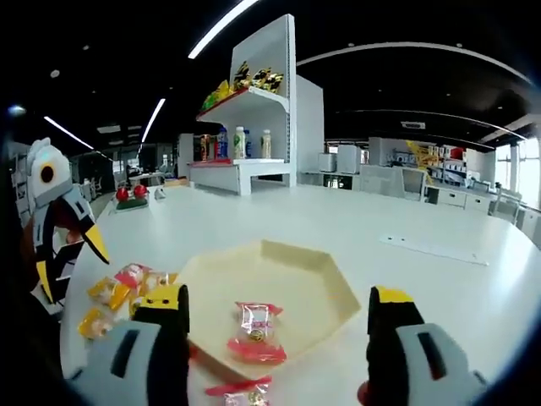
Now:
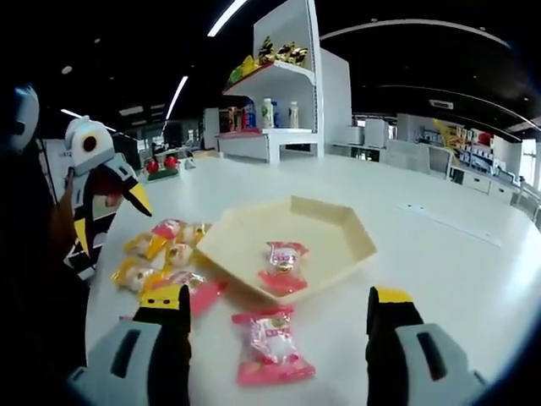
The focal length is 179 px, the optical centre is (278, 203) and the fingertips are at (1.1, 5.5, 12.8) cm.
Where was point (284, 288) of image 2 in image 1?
[258, 360]
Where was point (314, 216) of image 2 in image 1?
[288, 264]
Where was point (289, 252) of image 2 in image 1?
[261, 317]
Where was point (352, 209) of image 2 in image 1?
[330, 256]
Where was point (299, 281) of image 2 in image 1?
[275, 349]
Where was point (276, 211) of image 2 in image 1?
[246, 258]
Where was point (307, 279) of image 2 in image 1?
[284, 347]
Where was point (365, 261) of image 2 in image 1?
[349, 321]
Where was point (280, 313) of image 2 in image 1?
[257, 386]
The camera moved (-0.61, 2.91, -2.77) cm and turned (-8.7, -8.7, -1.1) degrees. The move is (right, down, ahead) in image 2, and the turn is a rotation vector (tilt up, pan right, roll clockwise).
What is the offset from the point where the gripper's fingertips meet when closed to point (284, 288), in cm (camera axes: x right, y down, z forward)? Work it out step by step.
Same point in image 1: (258, 360)
Lens distortion: too large to triangulate
Depth ≈ 14.4 cm
Right of the camera ≈ 0.5 cm
Down from the camera ≈ 7.4 cm
From the fingertips = (right, down, depth) - fingertips = (0.5, 7.4, 14.4) - (1.1, 5.5, 12.8) = (-0.6, 1.9, 1.6) cm
Between the fingers? no
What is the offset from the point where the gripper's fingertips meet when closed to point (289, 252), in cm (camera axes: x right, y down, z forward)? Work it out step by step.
Same point in image 1: (261, 317)
Lens distortion: too large to triangulate
Depth ≈ 17.6 cm
Right of the camera = (x - centre x) × depth / focal length = (289 - 278) × 17.6 / 179 = 1.1 cm
Down from the camera = (y - centre y) × depth / focal length = (252 - 203) × 17.6 / 179 = 4.8 cm
From the fingertips = (right, down, depth) - fingertips = (1.1, 4.8, 17.6) - (1.1, 5.5, 12.8) = (0.0, -0.7, 4.8) cm
Between the fingers? no
